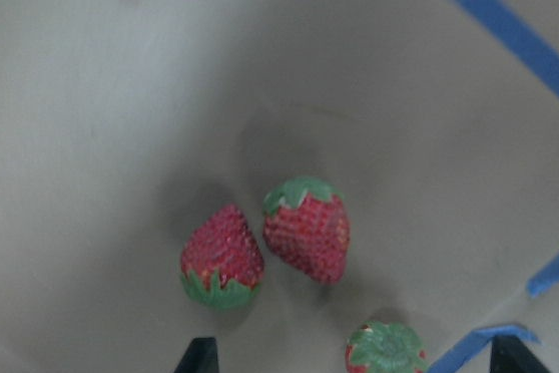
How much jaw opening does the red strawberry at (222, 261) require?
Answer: 3.0 cm.
